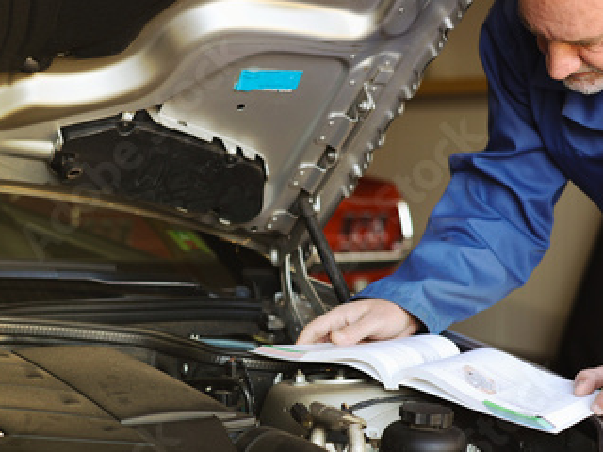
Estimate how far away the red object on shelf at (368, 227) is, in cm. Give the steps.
Endpoints: (351, 192), (394, 269)
Physical size ≈ 24.5 cm
Size in the image = √((394 - 351)² + (269 - 192)²) = 88 px
Focal length ≈ 1030 px
Depth = focal length · physical size / size in the image = 1030 · 24.5 / 88 = 286.8 cm
